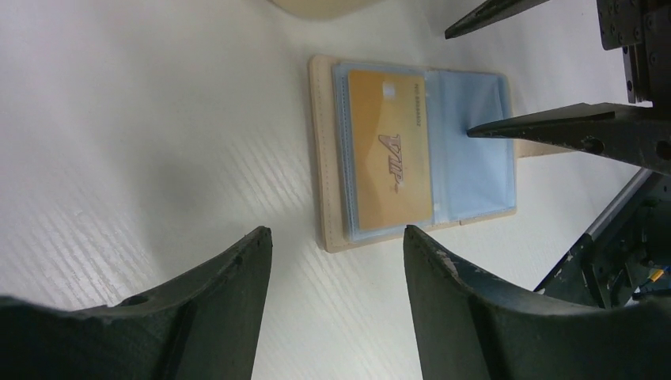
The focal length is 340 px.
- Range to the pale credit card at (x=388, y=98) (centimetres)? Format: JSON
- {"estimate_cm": 19.5}
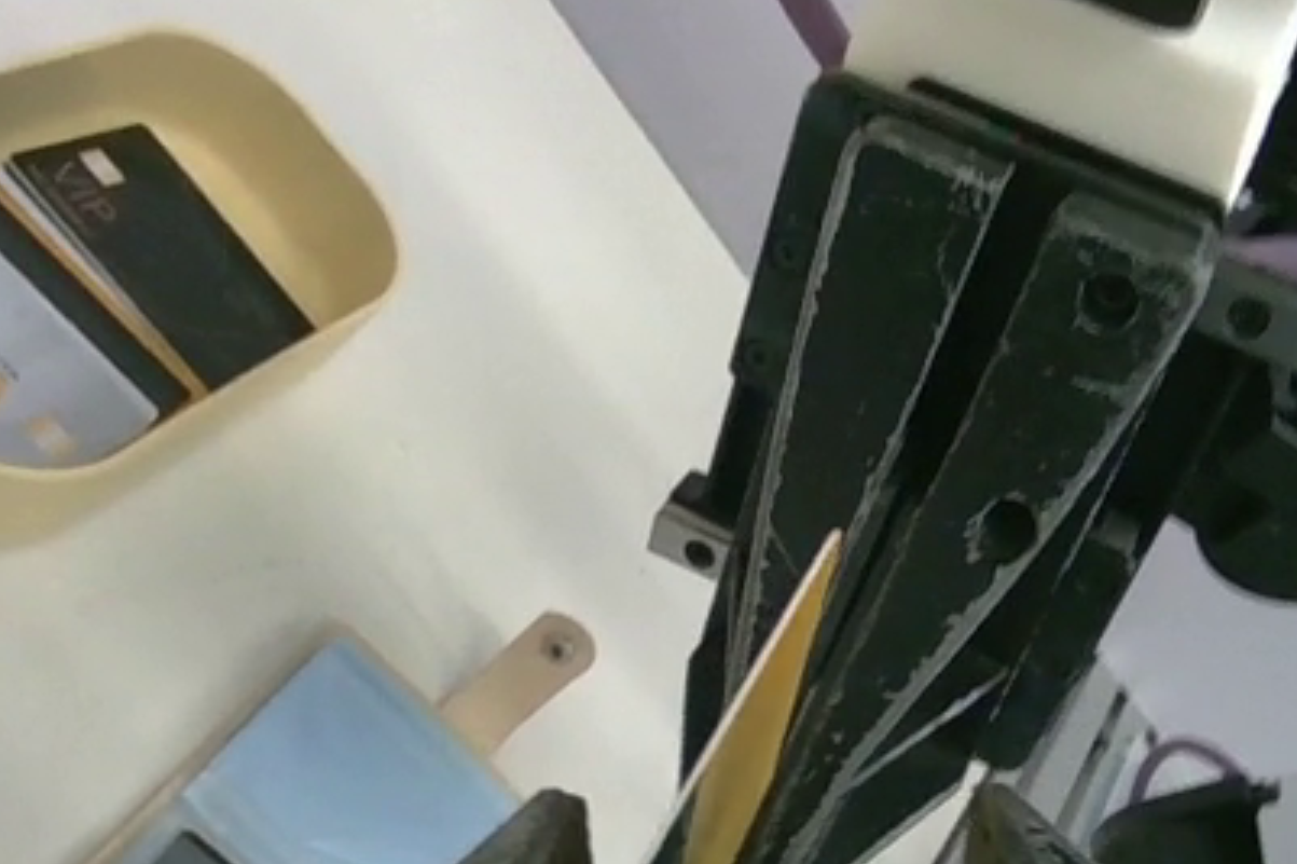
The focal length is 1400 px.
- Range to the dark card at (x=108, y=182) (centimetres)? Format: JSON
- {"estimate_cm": 40.5}
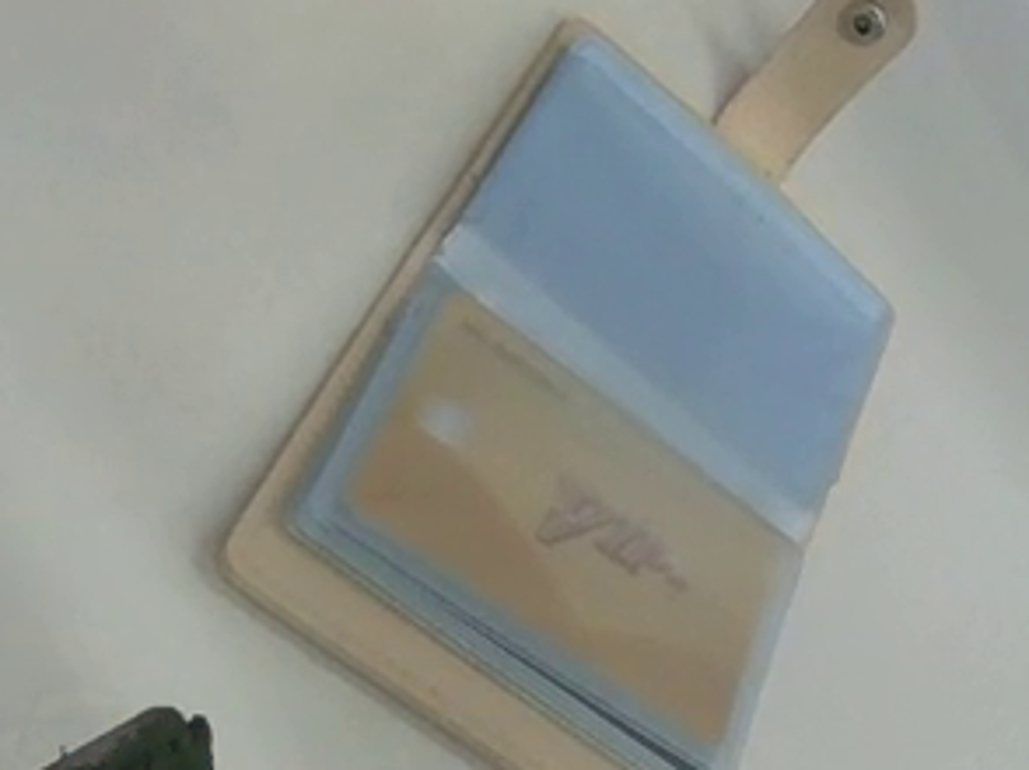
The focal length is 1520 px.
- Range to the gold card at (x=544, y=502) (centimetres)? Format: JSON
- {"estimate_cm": 27.8}
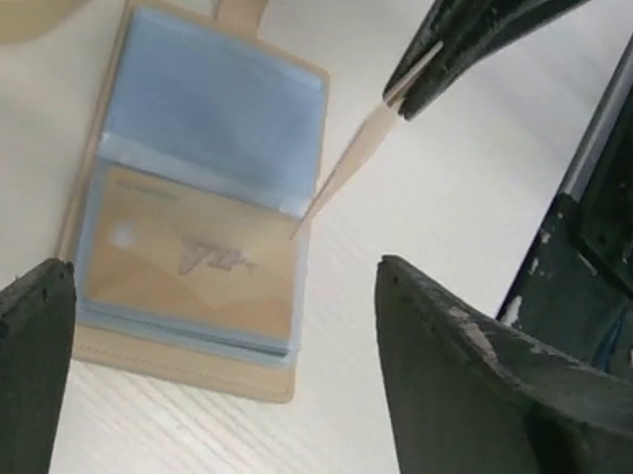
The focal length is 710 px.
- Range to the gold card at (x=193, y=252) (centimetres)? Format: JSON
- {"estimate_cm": 27.9}
